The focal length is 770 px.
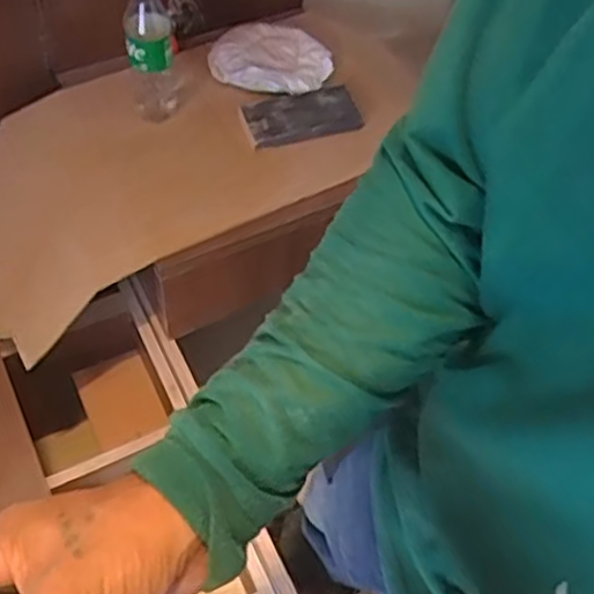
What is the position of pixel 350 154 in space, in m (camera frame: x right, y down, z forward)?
(0.079, -0.210, 1.127)

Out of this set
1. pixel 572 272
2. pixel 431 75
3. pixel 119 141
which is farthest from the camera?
pixel 119 141

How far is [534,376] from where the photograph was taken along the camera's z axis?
0.353m

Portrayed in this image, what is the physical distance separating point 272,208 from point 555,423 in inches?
31.43

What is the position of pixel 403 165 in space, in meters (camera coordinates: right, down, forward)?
(0.055, -0.067, 0.393)

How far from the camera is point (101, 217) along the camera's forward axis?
1086 mm

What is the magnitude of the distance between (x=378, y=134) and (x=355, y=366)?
81.2 centimetres

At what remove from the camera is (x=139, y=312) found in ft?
3.777

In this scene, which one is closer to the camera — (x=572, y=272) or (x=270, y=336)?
(x=572, y=272)

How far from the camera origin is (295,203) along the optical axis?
1089 millimetres

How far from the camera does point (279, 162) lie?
111.8cm

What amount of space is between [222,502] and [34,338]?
2.627ft

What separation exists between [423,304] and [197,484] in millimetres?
143

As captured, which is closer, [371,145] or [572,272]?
[572,272]

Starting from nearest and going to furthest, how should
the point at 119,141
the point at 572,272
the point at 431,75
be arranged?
the point at 572,272 < the point at 431,75 < the point at 119,141

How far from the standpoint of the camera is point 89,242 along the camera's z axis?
108.5cm

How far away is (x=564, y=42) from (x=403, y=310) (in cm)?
15.5

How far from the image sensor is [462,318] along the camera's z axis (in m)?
0.402

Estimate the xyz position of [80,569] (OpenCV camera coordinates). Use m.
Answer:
(-0.092, 0.115, 0.326)

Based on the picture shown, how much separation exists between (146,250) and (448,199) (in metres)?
0.717

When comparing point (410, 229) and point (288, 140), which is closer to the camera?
point (410, 229)

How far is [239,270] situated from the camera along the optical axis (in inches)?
43.39

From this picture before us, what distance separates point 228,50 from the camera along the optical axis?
1192 millimetres
